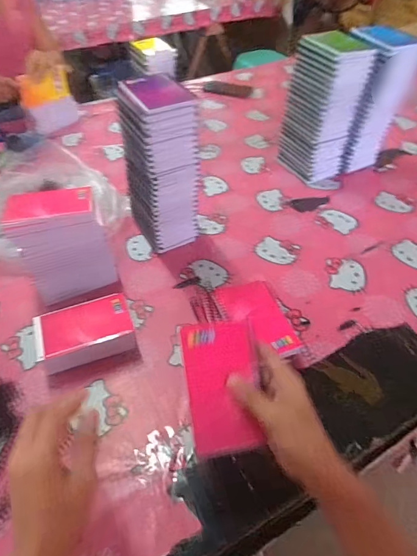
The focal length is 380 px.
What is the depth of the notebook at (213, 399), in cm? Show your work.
Edges: (216, 321), (235, 453)
Physical size ~ 14.3 cm
Size in the image = sqrt((235 - 216)**2 + (453 - 321)**2) = 133 px
Depth = focal length * physical size / size in the image = 380 * 14.3 / 133 = 40.9 cm
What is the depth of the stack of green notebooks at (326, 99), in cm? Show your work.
Edges: (343, 31), (297, 177)
Physical size ~ 33.5 cm
Size in the image = sqrt((343 - 297)**2 + (177 - 31)**2) = 153 px
Depth = focal length * physical size / size in the image = 380 * 33.5 / 153 = 83.2 cm
